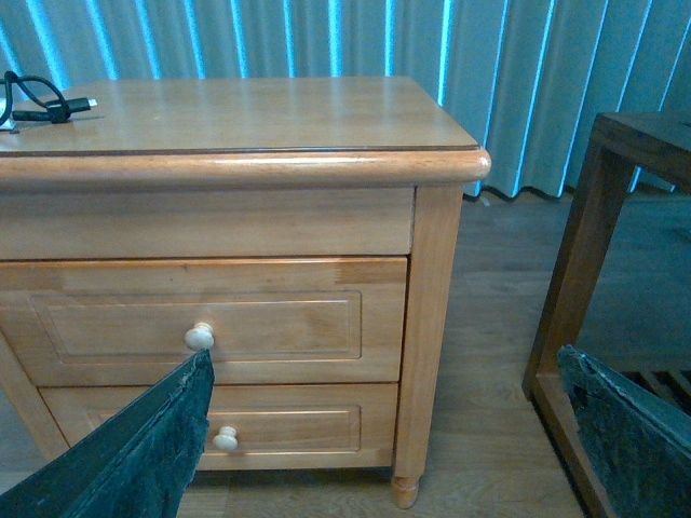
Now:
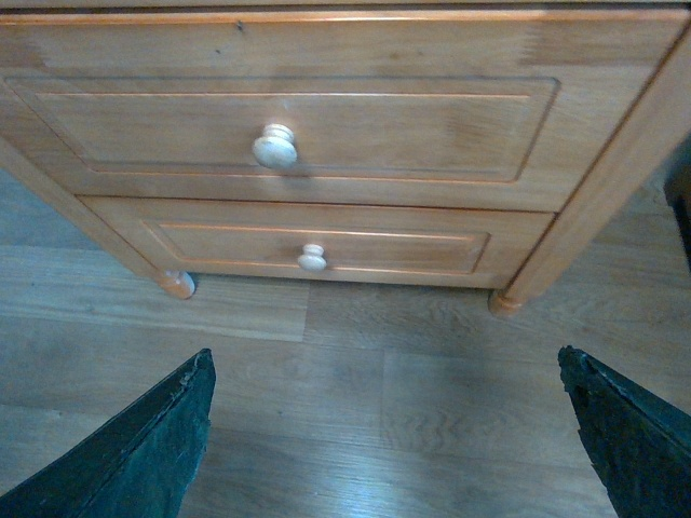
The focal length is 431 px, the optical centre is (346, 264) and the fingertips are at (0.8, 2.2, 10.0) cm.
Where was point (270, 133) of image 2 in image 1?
[197, 327]
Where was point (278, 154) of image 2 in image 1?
[200, 339]
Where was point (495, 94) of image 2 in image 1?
[329, 300]
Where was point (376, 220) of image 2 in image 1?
[274, 398]
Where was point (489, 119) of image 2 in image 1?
[330, 315]
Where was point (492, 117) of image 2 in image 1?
[332, 314]
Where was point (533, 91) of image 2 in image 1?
[349, 298]
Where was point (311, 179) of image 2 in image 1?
[224, 364]
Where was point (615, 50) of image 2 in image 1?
[381, 275]
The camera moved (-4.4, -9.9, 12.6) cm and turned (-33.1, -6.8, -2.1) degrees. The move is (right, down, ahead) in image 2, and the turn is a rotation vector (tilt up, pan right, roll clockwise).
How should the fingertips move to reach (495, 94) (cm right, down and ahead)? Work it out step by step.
In image 1: (329, 300)
Lens distortion: small
With the camera's turn undone = (329, 300) rotated by (33.1, 6.8, 2.1) degrees = (387, 31)
Shift in x = 387 − 495 = -108 px
Pixels from centre = 387 − 346 = 41 px
Depth = (focal length × move right − pixels from centre × move ahead) ÷ shift = (431 × (-4.4) − 41 × 12.6) ÷ (-108) = (-1896.4 − 516.6) ÷ (-108) = -2413 ÷ (-108) = 22.3 cm
Right of the camera = (x − centre x) × depth ÷ focal length = (495 − 346) × 22.3 ÷ 431 = 7.7 cm
Down from the camera = (y − centre y) × depth ÷ focal length = (94 − 264) × 22.3 ÷ 431 = -8.8 cm
From the fingertips = (right, down, depth) − fingertips = (7.7, -8.8, 22.3) − (0.8, 2.2, 10.0) = (6.9, -11.0, 12.3) cm
Is that point where the fingertips would close? no
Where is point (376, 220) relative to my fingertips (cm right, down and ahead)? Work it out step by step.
In image 1: (274, 398)
Lens distortion: small
With the camera's turn undone = (274, 398) rotated by (33.1, 6.8, 2.1) degrees = (327, 140)
Shift in y = 140 − 220 = -80 px
Pixels from centre = 140 − 264 = -124 px
Depth = (focal length × move down − pixels from centre × move ahead) ÷ shift = (431 × (-9.9) − (-124) × 12.6) ÷ (-80) = (-4266.9 − (-1562.4)) ÷ (-80) = -2704.5 ÷ (-80) = 33.8 cm
Right of the camera = (x − centre x) × depth ÷ focal length = (376 − 346) × 33.8 ÷ 431 = 2.4 cm
Down from the camera = (y − centre y) × depth ÷ focal length = (220 − 264) × 33.8 ÷ 431 = -3.5 cm
From the fingertips = (right, down, depth) − fingertips = (2.4, -3.5, 33.8) − (0.8, 2.2, 10.0) = (1.6, -5.7, 23.8) cm
Is that point where the fingertips would close? no
